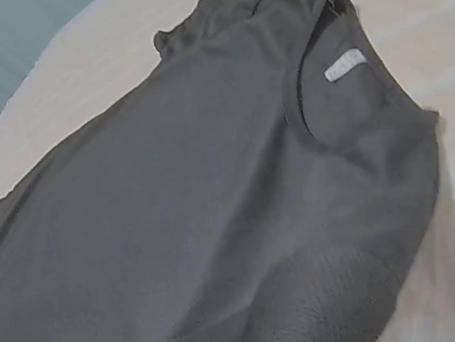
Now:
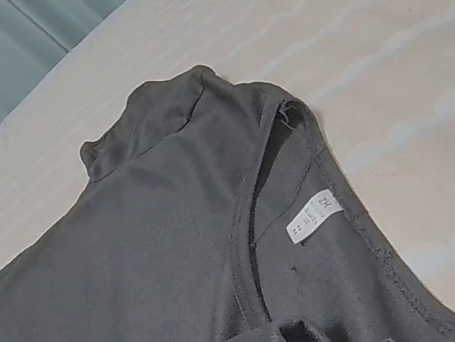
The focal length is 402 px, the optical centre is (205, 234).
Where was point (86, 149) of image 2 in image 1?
[159, 36]
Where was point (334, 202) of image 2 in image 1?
[360, 56]
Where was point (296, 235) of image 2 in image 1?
[331, 77]
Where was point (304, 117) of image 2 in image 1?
[346, 7]
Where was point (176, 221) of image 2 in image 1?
[239, 78]
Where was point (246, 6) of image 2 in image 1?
out of view
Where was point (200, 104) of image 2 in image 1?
[265, 0]
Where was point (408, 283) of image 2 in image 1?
[404, 99]
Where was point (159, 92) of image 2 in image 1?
out of view
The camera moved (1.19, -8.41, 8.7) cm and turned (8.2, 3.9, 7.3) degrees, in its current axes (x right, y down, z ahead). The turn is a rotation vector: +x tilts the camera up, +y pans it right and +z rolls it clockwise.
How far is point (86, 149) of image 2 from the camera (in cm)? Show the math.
In image 1: (159, 36)
Lens distortion: too large to triangulate
Depth by eye ~ 45.9 cm
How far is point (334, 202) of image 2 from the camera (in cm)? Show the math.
In image 1: (360, 56)
Lens distortion: too large to triangulate
Depth by eye ~ 20.4 cm
